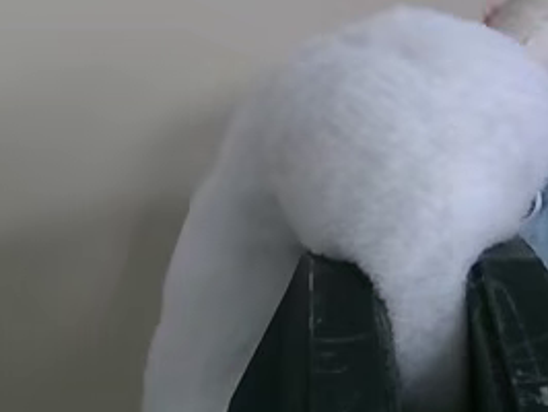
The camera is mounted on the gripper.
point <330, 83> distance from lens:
0.09m.
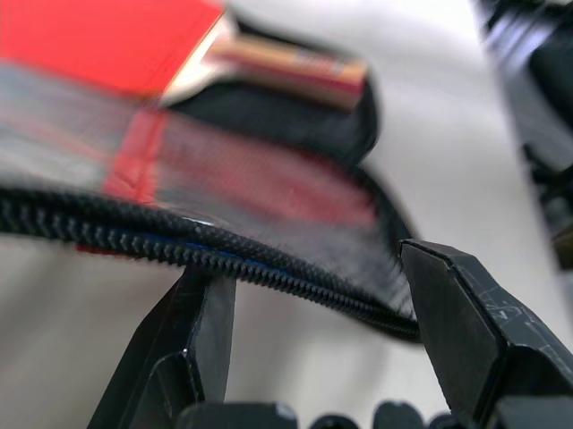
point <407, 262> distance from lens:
0.10m.
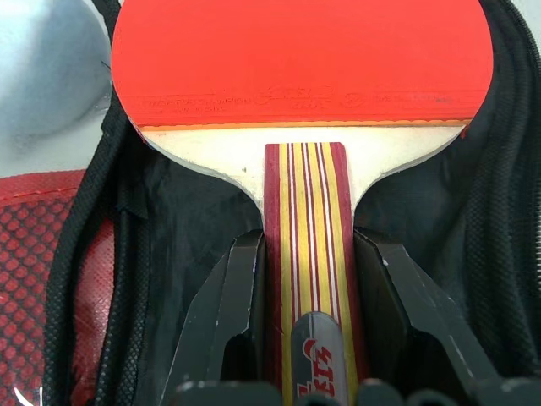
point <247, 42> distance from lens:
0.11m.
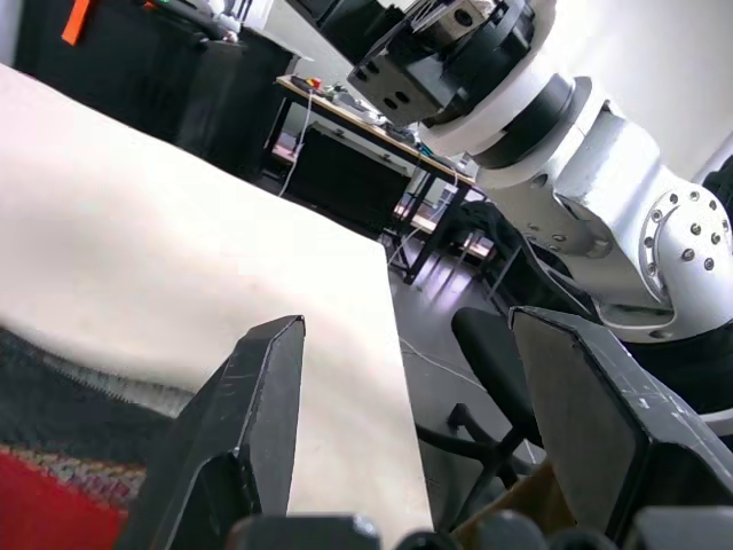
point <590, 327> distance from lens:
0.08m.
